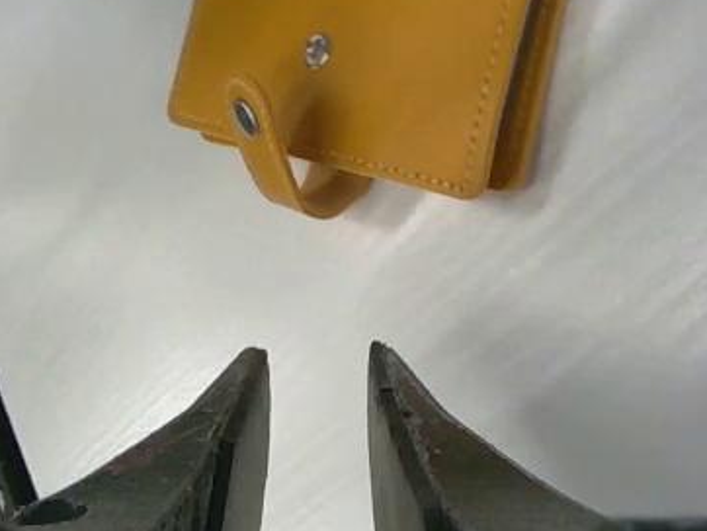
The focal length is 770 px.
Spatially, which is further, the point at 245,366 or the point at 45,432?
the point at 45,432

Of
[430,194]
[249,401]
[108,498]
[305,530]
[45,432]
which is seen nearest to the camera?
[108,498]

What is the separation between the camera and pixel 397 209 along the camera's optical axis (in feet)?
0.611

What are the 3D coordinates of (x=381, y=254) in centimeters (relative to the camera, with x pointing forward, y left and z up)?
(18.9, -0.7, 0.3)

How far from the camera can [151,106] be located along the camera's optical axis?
0.808 ft

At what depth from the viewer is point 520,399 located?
16.6cm

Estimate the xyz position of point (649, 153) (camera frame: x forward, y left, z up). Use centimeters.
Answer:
(15.0, -5.8, 2.2)

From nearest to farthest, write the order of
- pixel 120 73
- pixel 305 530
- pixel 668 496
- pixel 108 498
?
pixel 108 498 < pixel 668 496 < pixel 305 530 < pixel 120 73

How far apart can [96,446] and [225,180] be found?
10.8 centimetres

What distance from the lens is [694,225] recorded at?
0.145 metres

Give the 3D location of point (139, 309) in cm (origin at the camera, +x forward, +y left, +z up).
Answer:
(24.8, 7.0, -1.4)

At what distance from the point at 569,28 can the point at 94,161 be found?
17.2cm

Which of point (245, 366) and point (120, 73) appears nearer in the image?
point (245, 366)

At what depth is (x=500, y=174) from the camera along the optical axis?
0.166m

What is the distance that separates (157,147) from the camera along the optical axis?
9.59 inches

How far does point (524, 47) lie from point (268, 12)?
6.8 centimetres

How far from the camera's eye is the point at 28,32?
29.4 centimetres

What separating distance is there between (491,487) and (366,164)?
10.3cm

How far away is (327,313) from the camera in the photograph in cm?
19.9

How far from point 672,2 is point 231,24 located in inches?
4.29

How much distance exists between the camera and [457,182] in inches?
6.27

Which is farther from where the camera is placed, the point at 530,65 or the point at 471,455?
the point at 530,65

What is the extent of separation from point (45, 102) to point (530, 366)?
0.213m
